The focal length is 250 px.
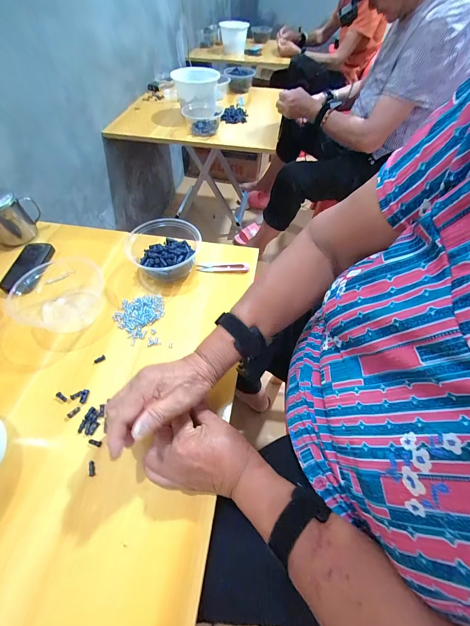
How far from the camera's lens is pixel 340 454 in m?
0.236

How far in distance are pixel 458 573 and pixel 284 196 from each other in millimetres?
1022

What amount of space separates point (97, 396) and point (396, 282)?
38.9 cm

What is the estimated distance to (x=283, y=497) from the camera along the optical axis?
9.62 inches

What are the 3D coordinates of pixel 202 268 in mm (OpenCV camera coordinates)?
(-65, -89, 506)

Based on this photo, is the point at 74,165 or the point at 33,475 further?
the point at 74,165

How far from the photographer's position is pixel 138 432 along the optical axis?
9.90 inches

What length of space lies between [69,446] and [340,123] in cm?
105.6

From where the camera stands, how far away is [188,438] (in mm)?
282

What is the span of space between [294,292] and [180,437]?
21.4 cm

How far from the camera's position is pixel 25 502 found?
301 millimetres

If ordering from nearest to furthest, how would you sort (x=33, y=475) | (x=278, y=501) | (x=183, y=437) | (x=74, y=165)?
(x=278, y=501)
(x=183, y=437)
(x=33, y=475)
(x=74, y=165)

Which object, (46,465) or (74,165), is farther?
(74,165)

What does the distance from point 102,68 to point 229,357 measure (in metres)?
1.227

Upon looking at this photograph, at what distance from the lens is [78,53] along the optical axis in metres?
0.840

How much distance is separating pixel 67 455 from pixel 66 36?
120.3cm

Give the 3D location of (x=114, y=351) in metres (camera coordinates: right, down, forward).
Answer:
(-0.194, 0.061, 0.405)

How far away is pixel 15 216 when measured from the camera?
505 millimetres

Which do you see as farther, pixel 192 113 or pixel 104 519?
pixel 192 113

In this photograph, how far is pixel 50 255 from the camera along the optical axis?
20.42 inches

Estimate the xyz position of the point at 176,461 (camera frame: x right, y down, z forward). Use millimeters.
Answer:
(-65, 164, 279)

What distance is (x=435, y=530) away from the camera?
147 millimetres

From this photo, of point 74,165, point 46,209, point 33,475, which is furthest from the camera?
point 46,209
